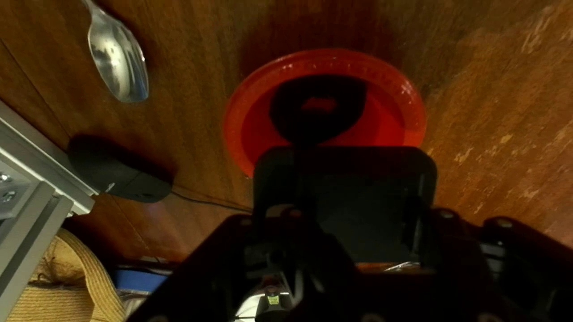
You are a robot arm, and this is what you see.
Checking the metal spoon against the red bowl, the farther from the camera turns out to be the red bowl.
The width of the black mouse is 4.8 cm.
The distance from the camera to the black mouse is 32.4 cm.
